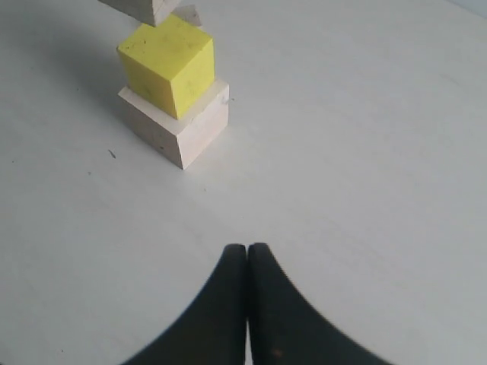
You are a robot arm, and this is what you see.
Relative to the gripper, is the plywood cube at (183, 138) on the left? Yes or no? Yes
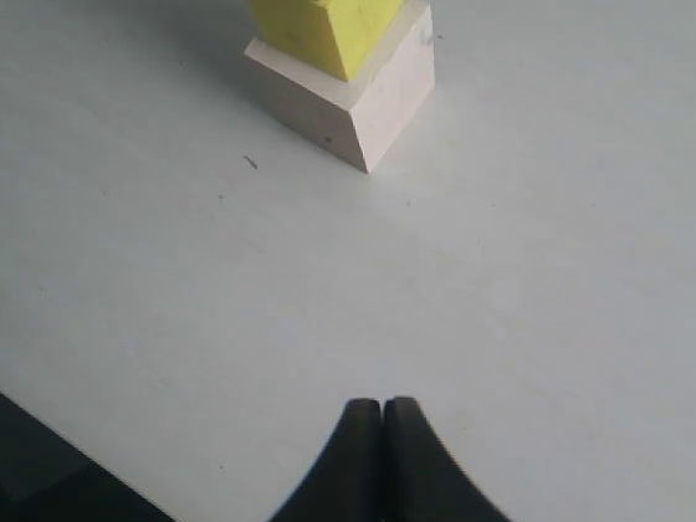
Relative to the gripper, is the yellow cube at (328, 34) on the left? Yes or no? Yes
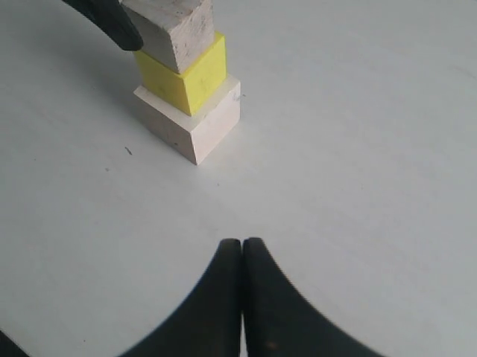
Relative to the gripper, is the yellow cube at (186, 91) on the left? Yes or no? Yes
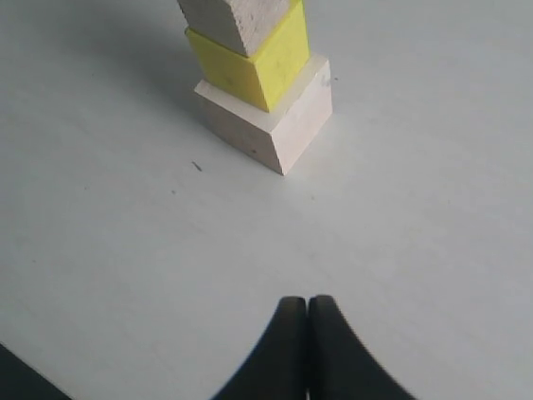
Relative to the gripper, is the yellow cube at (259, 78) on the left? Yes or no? Yes
